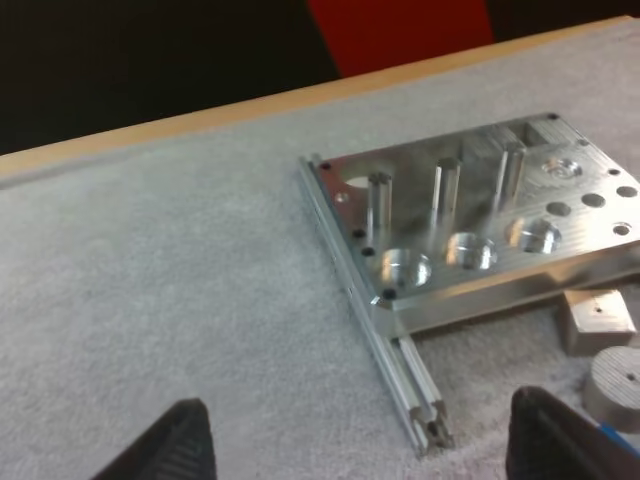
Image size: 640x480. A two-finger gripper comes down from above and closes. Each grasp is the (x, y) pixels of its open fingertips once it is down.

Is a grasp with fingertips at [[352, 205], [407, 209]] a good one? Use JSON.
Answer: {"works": true}

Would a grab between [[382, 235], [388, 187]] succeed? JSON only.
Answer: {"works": true}

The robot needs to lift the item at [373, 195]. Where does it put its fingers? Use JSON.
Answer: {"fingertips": [[358, 233], [398, 188]]}

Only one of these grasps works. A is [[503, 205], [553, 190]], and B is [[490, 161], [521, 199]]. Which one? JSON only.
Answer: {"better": "B", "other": "misses"}

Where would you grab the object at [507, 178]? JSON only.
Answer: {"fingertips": [[485, 187], [532, 172]]}

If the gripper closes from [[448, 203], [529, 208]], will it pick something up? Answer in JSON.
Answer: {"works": false, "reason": "finger_hits_object"}

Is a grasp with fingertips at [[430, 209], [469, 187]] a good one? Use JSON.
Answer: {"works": true}

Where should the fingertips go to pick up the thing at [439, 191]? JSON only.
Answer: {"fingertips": [[427, 174], [459, 219]]}

